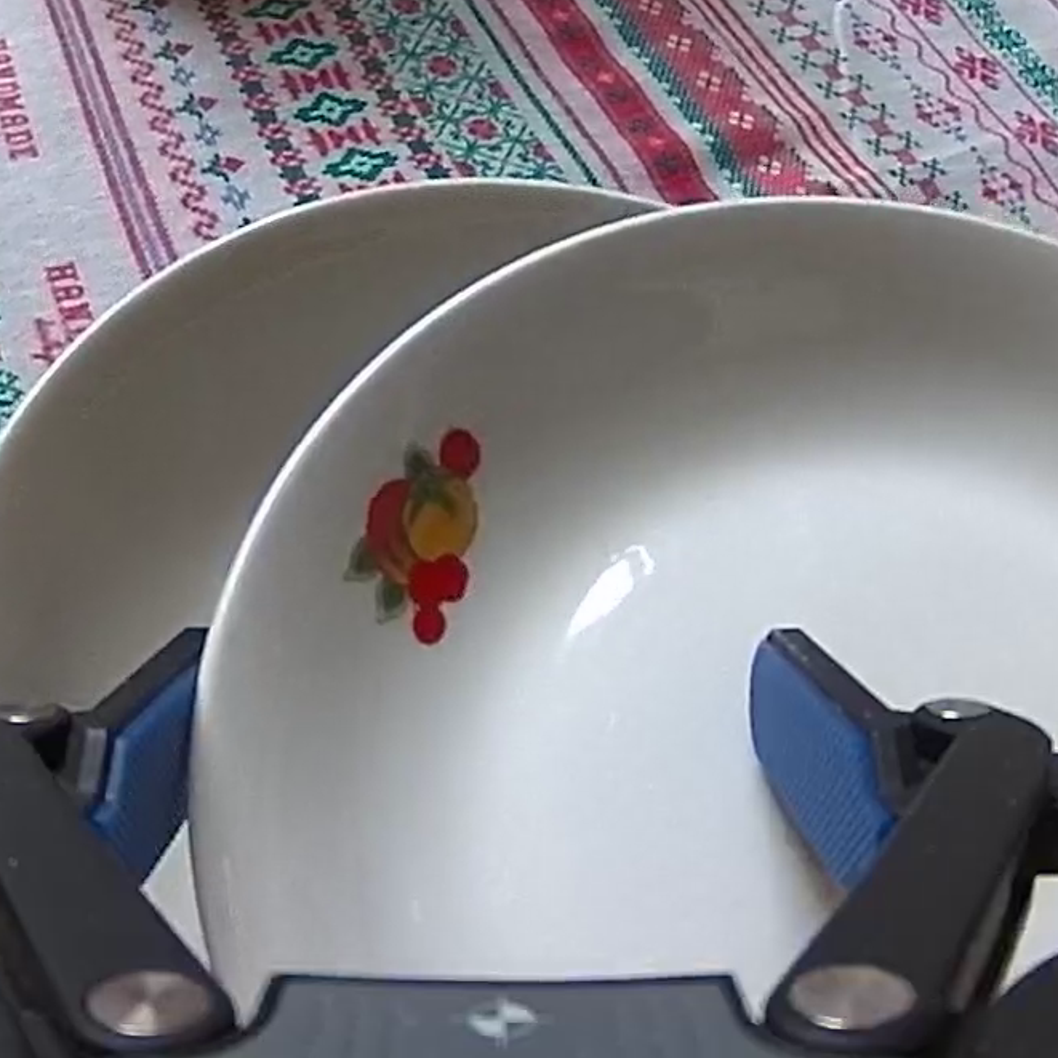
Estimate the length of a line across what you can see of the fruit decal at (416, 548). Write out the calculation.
Physical size ≈ 2.7 cm
Opposite edges: (393, 618), (456, 428)
Size in pixels = √((456 − 393)² + (618 − 428)²) = 200 px
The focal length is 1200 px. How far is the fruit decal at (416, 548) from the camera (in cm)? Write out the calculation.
Depth = focal length × physical size / size in pixels = 1200 × 2.7 / 200 = 16.2 cm
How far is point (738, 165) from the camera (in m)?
0.283
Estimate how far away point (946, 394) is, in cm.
17.8
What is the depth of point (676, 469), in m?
0.171
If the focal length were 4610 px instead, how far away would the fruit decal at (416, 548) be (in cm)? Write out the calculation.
Depth = focal length × physical size / size in pixels = 4610 × 2.7 / 200 = 62.2 cm
